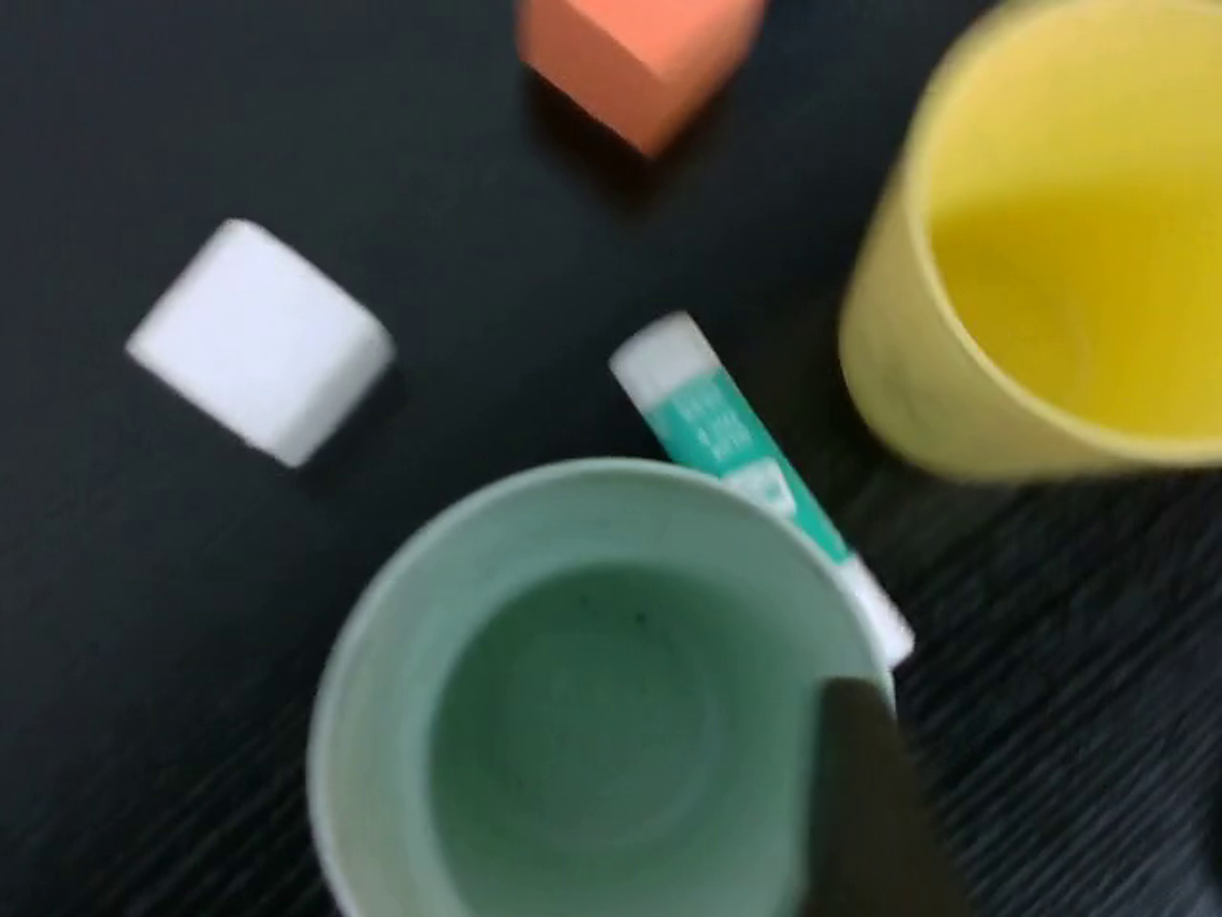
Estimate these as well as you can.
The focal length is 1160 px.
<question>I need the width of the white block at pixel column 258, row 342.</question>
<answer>About 4.5 cm, judging by the image.</answer>
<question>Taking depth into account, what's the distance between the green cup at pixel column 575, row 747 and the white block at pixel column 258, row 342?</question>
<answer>About 10.3 cm apart.</answer>
